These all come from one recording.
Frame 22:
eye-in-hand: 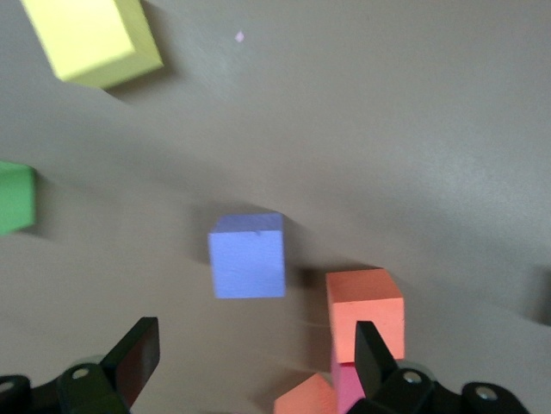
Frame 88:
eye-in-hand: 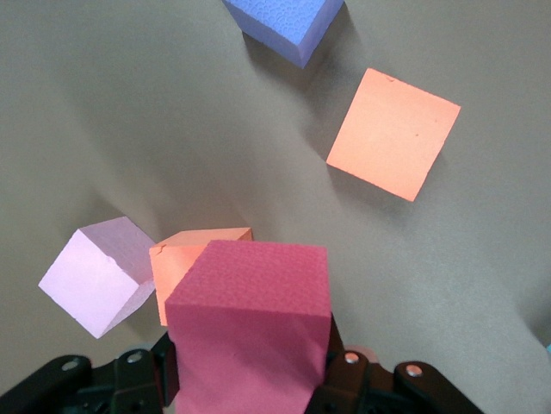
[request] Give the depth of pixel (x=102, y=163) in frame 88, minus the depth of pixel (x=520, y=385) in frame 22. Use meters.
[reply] -0.08m.
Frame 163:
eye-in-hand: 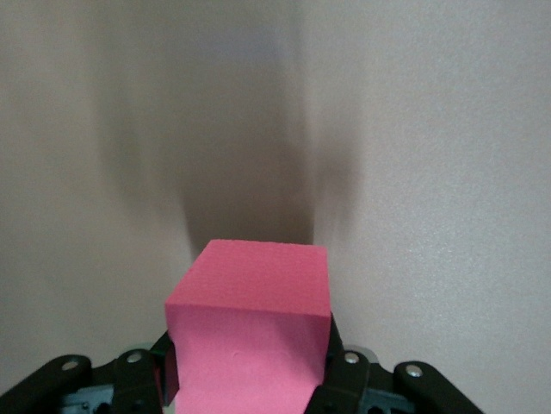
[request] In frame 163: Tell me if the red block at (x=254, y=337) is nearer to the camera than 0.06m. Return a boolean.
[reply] False
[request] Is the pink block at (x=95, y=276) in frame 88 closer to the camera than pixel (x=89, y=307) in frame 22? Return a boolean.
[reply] True
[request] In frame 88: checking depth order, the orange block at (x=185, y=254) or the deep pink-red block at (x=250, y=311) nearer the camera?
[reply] The deep pink-red block.
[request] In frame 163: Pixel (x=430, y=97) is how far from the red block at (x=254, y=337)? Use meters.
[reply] 0.14m.
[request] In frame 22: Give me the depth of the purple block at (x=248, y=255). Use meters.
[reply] 0.28m.
